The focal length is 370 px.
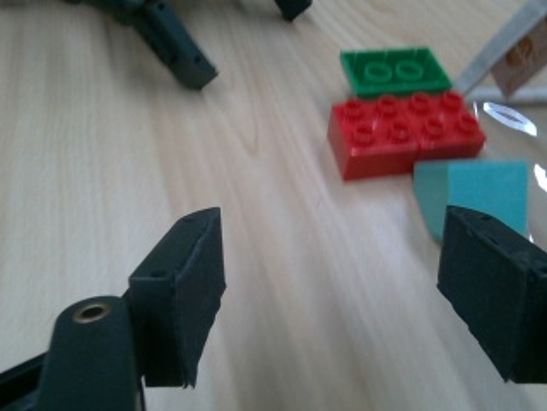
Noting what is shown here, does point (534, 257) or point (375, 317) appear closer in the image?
point (534, 257)

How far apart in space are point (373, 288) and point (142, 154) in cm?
11.8

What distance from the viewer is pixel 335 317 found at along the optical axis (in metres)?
0.13

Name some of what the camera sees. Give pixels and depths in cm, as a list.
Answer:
- green brick [397,71]: 17.4 cm
- teal block [474,197]: 13.0 cm
- red brick [404,136]: 15.2 cm

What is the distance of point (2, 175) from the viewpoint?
0.17m

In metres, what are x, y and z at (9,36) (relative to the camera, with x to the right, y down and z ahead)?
(-0.155, -0.099, 0.229)

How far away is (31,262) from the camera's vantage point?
5.71 inches

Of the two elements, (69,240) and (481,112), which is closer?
(69,240)

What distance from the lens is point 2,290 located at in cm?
13.9

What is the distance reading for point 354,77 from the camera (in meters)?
0.17

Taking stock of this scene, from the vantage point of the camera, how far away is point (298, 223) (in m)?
0.15

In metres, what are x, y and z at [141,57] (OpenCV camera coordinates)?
(-0.076, -0.085, 0.218)

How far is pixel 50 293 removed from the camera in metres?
0.14

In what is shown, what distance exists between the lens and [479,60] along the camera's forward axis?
174 mm

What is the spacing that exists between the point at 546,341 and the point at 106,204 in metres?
0.15

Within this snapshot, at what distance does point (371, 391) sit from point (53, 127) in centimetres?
18.1

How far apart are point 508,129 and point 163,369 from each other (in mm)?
195
